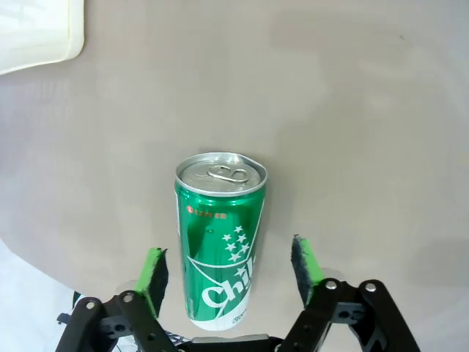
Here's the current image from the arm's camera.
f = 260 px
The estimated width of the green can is 47 millimeters.
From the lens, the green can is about 142 millimeters away.
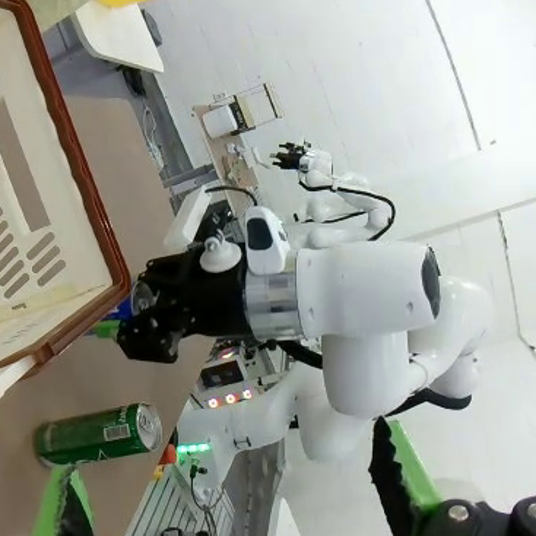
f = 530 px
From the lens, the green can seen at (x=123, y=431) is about 506 millimeters away.
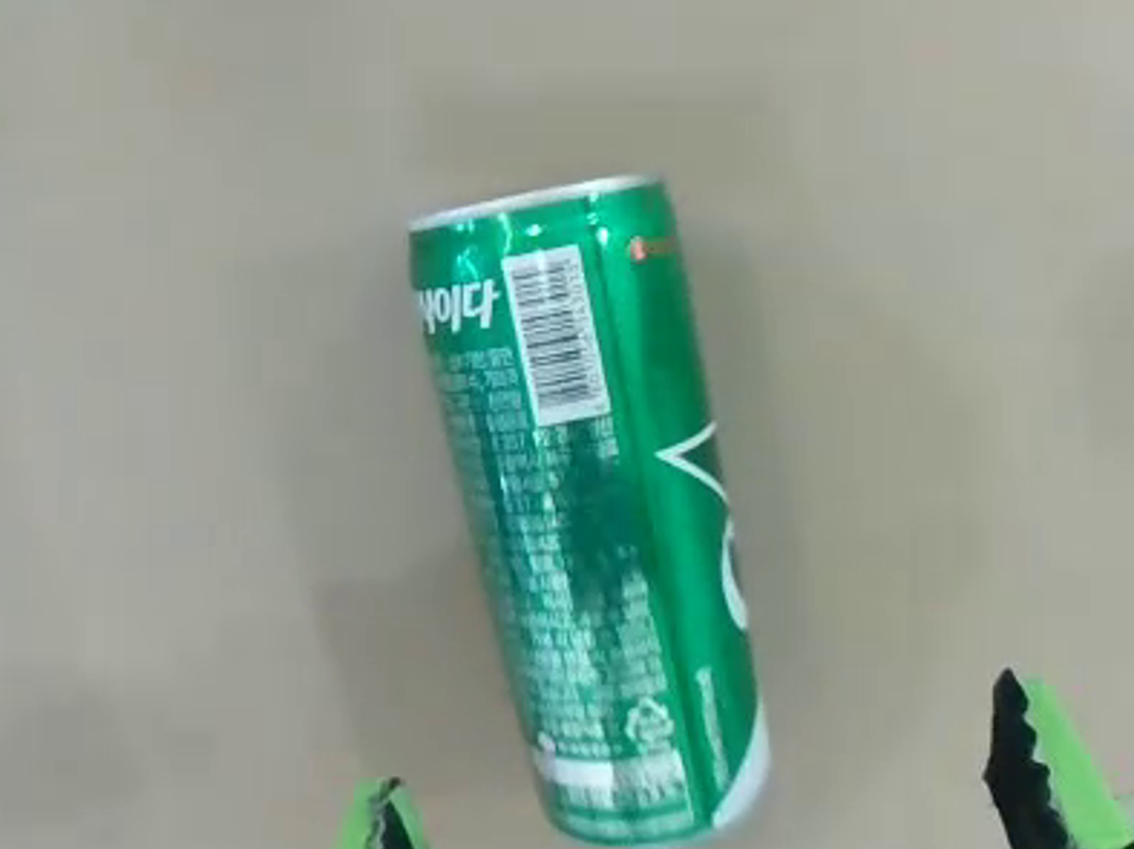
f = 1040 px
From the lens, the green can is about 179 millimeters away.
